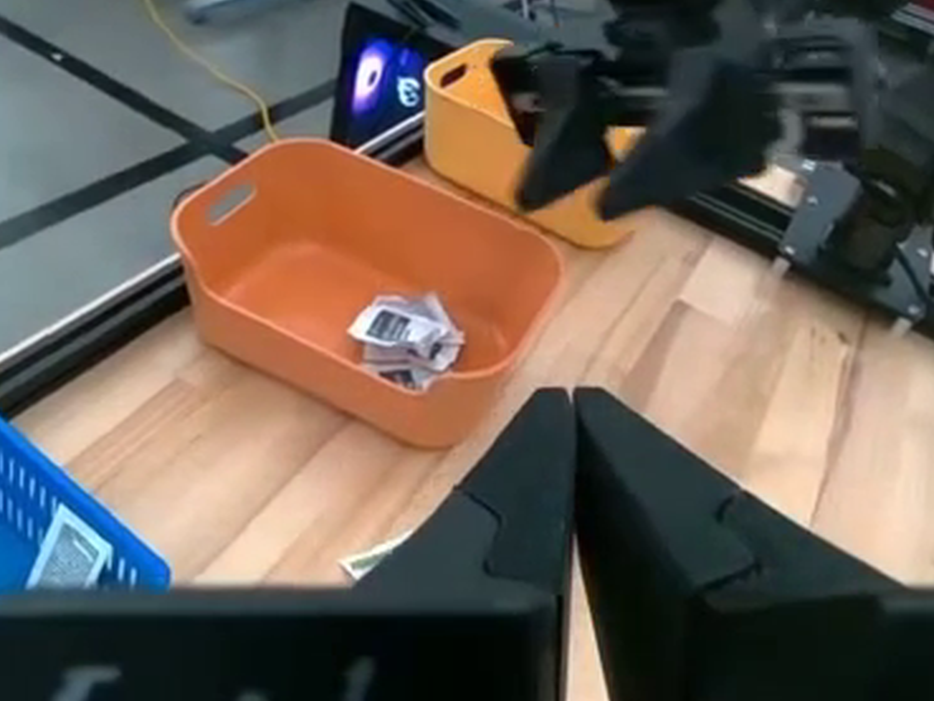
If the camera had to face away from the orange bin at pixel <317, 231>, which way would it rotate, left or right? Answer: right
For the part of the orange bin at pixel <317, 231> to be deleted by the crop, which half of the frame should be trimmed off, left or right? Answer: left
